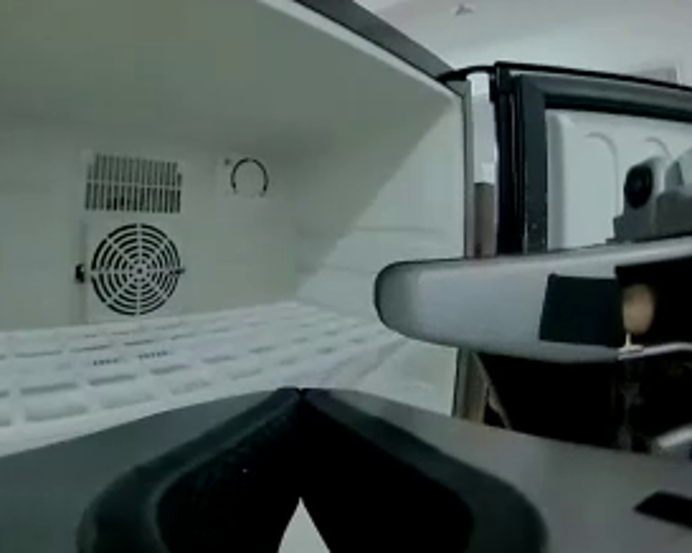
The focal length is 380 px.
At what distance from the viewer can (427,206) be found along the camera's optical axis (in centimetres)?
31.6

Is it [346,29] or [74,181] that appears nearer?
[346,29]

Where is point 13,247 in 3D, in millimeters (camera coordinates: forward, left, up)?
(231, 253, 12)

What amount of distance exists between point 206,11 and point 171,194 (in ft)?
0.699

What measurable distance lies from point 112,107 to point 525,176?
1.078ft

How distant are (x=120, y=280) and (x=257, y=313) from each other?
0.447ft

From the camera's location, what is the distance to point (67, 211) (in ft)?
0.849

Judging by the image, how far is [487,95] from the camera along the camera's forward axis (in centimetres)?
27.9

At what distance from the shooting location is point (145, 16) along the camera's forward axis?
0.459ft

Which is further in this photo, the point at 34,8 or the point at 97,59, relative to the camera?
the point at 97,59

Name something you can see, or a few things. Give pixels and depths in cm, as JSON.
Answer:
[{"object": "shelf", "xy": [92, 369], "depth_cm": 19.7}]

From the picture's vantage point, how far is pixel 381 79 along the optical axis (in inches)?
9.50

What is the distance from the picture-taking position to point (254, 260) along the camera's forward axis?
405 millimetres

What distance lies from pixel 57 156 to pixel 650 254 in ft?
1.190

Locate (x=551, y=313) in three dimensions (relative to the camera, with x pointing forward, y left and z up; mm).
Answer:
(109, -60, -12)

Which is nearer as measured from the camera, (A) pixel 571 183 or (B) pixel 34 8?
(B) pixel 34 8

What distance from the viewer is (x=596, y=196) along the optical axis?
0.929ft

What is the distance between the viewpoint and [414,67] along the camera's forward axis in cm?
24.0
